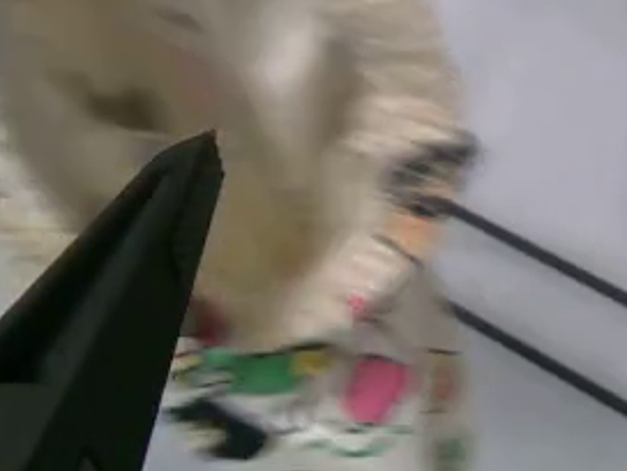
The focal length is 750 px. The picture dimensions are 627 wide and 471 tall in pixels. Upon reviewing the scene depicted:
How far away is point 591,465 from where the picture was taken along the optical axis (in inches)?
37.25

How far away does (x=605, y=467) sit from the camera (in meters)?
0.941

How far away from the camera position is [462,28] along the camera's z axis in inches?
54.25

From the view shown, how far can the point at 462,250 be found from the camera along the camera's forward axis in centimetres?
113.9

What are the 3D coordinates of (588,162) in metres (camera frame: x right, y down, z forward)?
(0.453, -0.119, 1.171)

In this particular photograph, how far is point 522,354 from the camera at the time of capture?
1037 mm

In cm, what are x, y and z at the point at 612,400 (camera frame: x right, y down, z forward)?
(40.3, 22.5, 97.5)

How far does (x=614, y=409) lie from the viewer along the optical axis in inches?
38.19

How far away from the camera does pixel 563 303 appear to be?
3.474 ft

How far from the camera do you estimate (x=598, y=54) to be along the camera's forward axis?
1281 millimetres

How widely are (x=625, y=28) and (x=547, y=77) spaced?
19.4 centimetres

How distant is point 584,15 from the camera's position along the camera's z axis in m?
1.337

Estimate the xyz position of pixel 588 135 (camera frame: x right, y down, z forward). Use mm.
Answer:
(465, -169, 1198)
